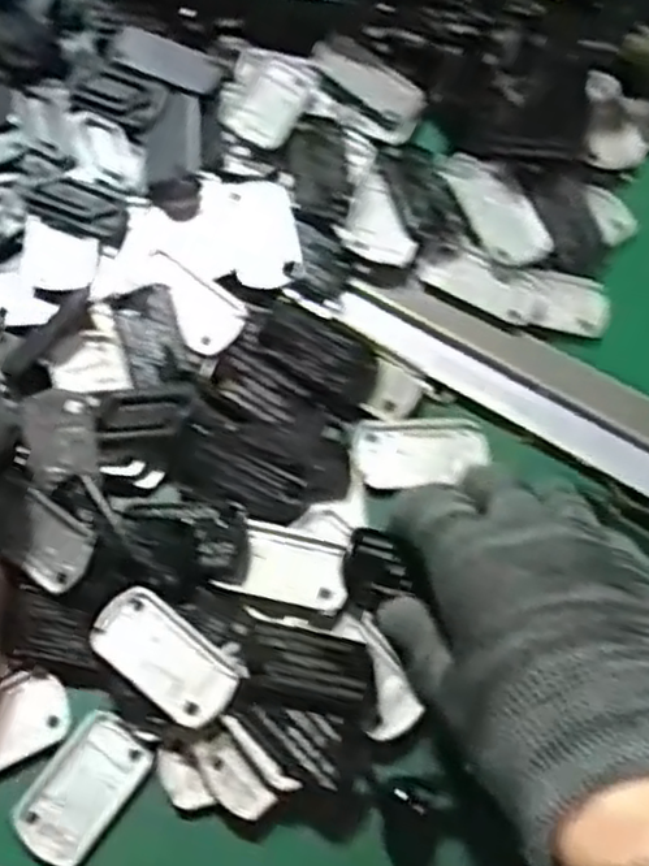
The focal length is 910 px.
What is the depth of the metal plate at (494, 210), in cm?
40.6
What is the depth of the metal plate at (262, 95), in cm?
42.0
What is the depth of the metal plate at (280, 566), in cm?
34.7
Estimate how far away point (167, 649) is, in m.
0.33
